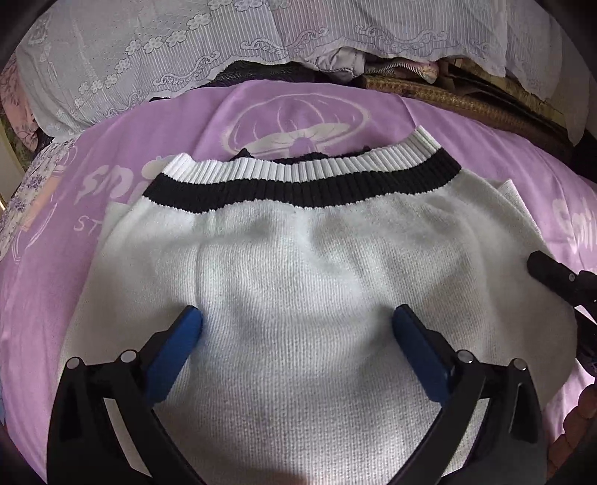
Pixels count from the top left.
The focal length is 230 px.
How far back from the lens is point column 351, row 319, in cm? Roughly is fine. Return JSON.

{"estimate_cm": 10}

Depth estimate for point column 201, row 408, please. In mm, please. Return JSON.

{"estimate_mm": 80}

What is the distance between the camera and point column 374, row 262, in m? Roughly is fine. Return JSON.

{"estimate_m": 0.12}

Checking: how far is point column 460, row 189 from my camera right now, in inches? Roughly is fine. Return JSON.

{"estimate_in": 6}

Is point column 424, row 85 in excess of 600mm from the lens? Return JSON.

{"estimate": false}

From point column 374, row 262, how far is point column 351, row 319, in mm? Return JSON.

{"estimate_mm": 35}

